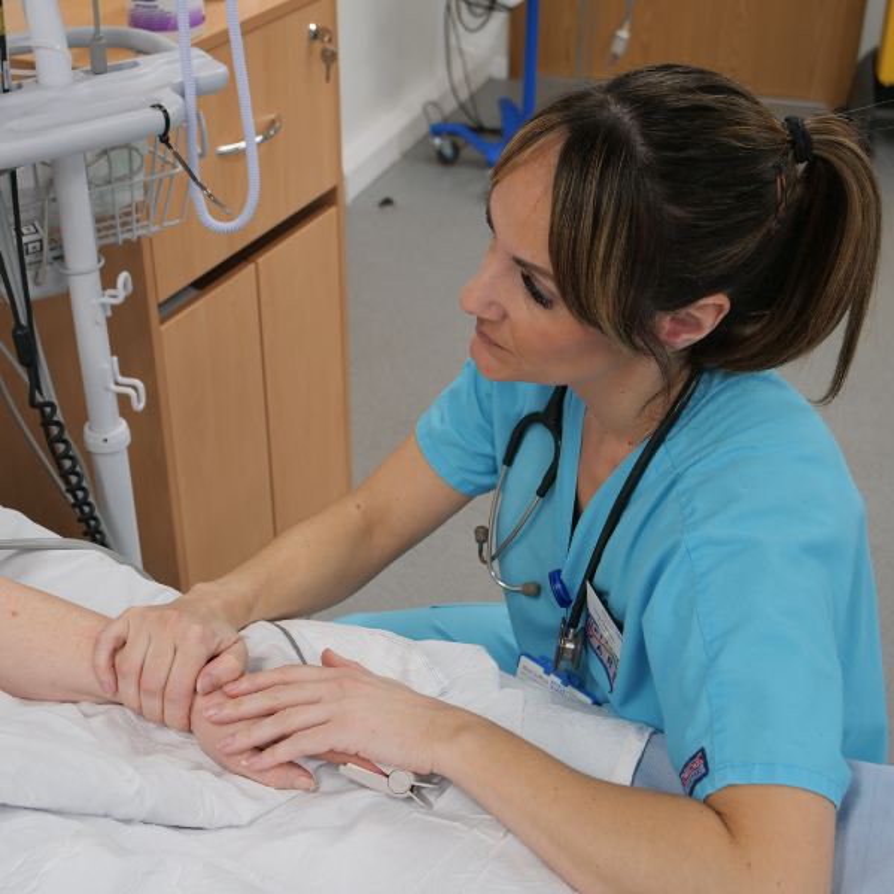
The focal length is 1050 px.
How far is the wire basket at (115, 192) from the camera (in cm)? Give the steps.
Endpoints: (21, 221), (186, 186)
Actual size ≈ 21.0 cm
Size in pixels = √((186 - 21)² + (221 - 186)²) = 169 px
Distance from the camera = focal length · actual size / size in pixels = 1050 · 21.0 / 169 = 130.5 cm
